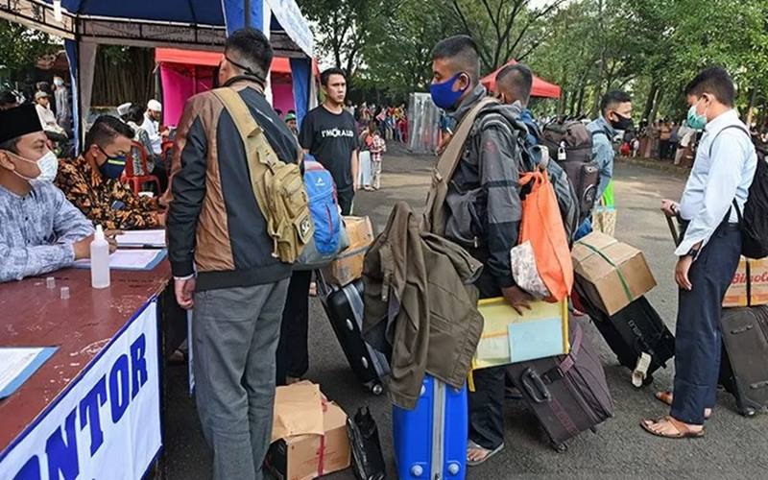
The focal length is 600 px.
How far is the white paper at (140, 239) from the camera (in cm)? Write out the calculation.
Edge pixels: (115, 238), (165, 238)
Physical size ≈ 27.8 cm
Size in the image = 165 − 115 = 50 px
Distance from the camera = focal length × physical size ÷ size in the image = 600 × 27.8 ÷ 50 = 333.6 cm
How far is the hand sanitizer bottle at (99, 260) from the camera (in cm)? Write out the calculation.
Edge pixels: (99, 224), (100, 289)
Physical size ≈ 26.5 cm
Size in the image = √((100 − 99)² + (289 − 224)²) = 65 px
Distance from the camera = focal length × physical size ÷ size in the image = 600 × 26.5 ÷ 65 = 244.6 cm
